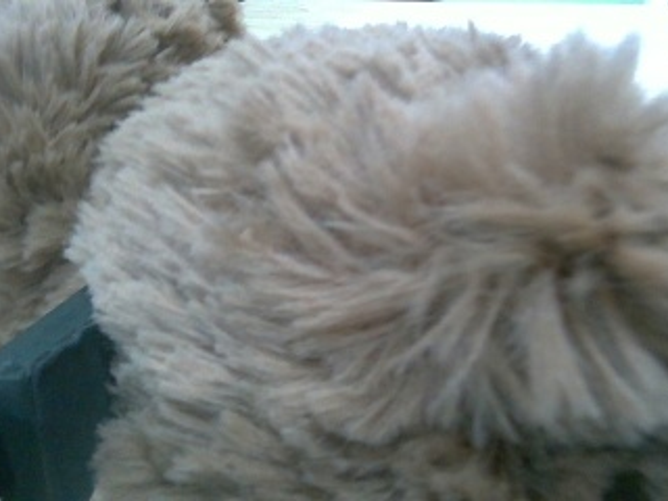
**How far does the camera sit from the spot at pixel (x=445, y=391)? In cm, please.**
6.2

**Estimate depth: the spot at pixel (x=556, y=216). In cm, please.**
6.1

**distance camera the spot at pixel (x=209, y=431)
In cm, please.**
6.9

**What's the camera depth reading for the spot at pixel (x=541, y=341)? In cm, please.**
5.9

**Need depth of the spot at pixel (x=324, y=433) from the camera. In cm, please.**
6.4

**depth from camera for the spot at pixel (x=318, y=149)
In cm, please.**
6.9

